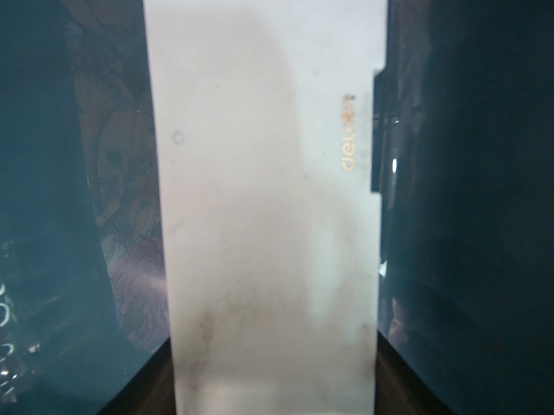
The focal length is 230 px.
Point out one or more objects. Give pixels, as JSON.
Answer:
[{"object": "pale blue pencil case", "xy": [266, 187]}]

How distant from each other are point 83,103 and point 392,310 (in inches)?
6.47

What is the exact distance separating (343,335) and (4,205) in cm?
16.1

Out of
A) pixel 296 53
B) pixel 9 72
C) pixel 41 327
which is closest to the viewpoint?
pixel 296 53

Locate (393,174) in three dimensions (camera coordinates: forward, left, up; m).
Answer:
(0.099, -0.050, 0.013)

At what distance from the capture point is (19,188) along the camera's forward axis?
0.111 metres

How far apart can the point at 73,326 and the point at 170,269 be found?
114mm

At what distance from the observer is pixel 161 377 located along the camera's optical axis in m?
0.068

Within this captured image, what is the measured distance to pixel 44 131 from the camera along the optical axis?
104 millimetres

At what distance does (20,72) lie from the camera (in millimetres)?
99

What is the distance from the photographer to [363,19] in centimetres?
5.7

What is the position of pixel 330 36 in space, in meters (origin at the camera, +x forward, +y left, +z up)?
(0.057, -0.013, 0.040)

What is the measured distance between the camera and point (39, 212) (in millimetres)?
114

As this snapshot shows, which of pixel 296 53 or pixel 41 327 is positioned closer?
pixel 296 53

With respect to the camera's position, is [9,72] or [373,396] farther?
[9,72]

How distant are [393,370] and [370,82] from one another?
0.076 m

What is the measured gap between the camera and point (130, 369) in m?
0.132

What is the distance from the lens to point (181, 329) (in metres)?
0.063
